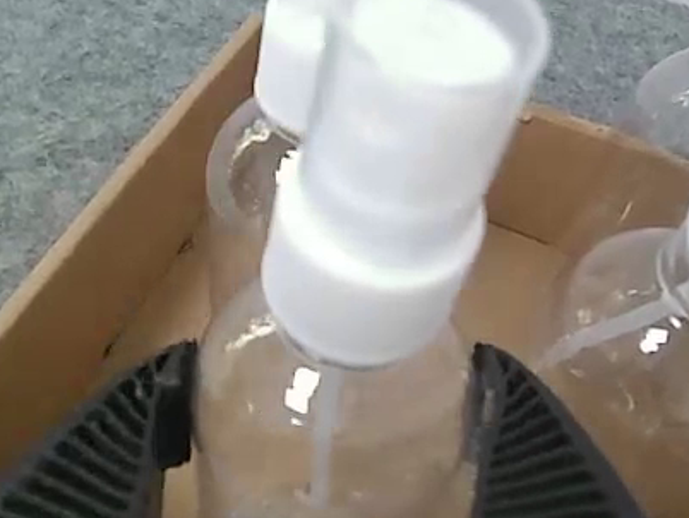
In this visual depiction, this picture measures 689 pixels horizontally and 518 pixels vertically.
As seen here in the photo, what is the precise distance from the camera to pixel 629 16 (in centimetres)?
33.7

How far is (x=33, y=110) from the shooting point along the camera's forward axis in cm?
25.5

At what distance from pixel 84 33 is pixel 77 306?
0.135 metres

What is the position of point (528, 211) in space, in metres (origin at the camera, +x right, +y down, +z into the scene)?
(0.056, -0.015, 0.239)

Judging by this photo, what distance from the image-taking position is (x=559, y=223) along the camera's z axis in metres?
0.240

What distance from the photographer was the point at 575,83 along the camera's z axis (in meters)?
0.306

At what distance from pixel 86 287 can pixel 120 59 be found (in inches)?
4.66

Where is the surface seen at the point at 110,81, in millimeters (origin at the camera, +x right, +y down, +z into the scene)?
(-82, -62, 266)

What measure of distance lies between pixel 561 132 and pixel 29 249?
158mm

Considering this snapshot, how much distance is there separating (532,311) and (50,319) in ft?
0.448

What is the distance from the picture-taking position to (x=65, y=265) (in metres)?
0.173

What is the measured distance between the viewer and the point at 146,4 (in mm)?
290

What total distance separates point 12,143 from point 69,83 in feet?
0.103

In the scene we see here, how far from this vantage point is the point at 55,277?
0.562 ft

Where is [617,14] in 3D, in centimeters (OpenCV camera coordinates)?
(11.8, -10.6, 33.6)

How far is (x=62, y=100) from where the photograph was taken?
25.9 cm

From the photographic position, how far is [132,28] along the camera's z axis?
0.282 meters
